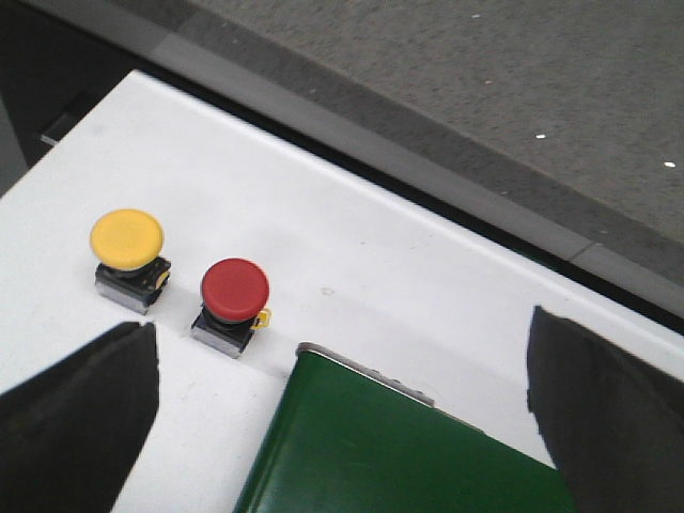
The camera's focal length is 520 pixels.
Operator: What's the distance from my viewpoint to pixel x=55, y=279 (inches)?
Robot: 13.5 in
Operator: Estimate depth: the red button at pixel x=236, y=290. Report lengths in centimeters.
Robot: 29.4 cm
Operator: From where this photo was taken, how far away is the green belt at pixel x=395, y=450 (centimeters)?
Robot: 27.8 cm
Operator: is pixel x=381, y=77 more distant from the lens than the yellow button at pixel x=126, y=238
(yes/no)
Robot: yes
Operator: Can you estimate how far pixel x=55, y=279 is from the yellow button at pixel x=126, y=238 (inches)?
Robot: 3.5 in
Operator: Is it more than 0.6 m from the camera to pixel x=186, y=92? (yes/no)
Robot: no
